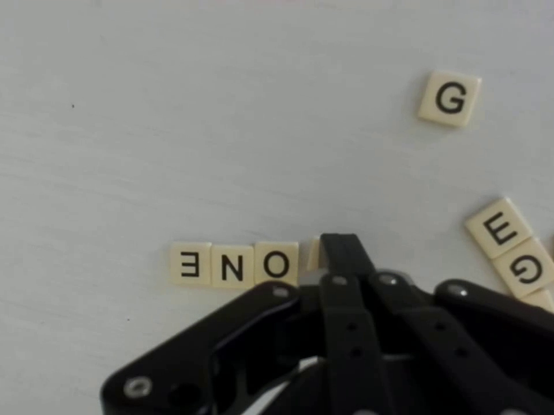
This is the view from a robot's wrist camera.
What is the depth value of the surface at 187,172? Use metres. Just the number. 0.186
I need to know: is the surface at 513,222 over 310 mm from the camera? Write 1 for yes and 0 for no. 0
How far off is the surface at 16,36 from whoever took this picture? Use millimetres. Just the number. 184
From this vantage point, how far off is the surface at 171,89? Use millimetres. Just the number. 181
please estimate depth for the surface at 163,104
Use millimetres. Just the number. 182
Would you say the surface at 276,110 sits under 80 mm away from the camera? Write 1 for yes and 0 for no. 0
